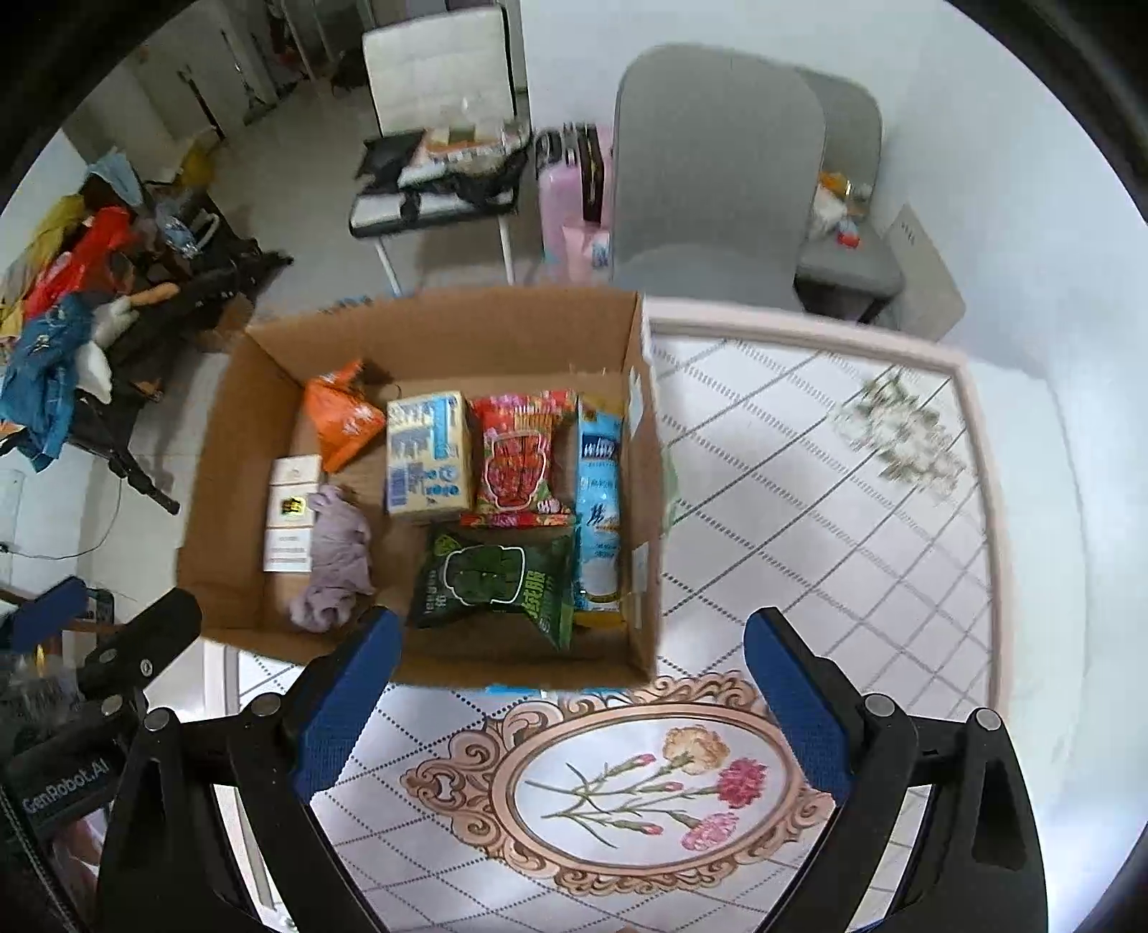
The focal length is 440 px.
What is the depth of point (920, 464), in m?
0.360
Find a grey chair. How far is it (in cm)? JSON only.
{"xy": [709, 166], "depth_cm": 61.1}
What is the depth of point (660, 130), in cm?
55.8
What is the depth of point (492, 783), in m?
0.296
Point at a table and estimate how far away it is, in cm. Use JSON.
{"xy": [824, 502], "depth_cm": 35.2}
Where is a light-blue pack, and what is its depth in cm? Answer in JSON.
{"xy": [599, 502], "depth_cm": 32.1}
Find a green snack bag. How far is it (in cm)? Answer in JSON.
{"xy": [496, 578], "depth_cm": 28.4}
